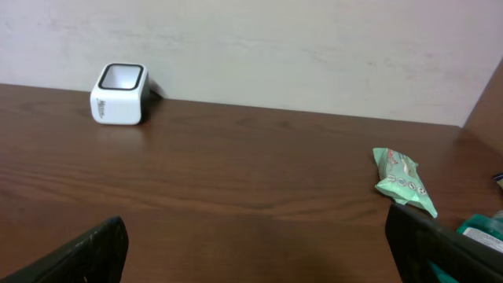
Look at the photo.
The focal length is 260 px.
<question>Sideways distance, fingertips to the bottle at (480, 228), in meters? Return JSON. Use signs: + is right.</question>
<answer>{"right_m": 0.271}</answer>
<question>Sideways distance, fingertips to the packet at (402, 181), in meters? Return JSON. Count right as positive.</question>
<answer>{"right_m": 0.219}</answer>
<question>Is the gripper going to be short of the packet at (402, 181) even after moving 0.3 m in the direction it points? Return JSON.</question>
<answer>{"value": false}</answer>
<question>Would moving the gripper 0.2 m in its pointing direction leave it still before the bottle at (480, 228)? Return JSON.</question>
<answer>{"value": false}</answer>
